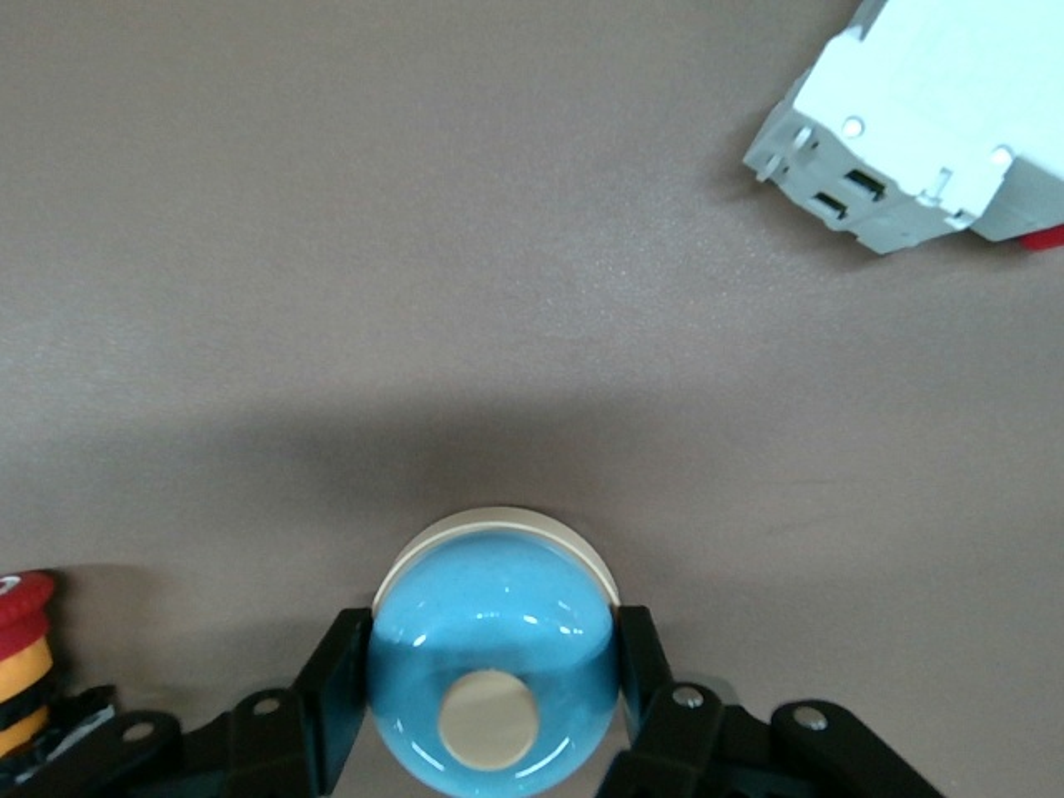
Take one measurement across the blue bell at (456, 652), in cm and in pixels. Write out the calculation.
Actual size ≈ 5.3 cm
Opposite edges: (369, 652), (615, 652)
Size in the image = 615 − 369 = 246 px
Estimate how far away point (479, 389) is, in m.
0.162
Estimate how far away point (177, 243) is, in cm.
16.1
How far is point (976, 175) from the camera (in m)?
0.123
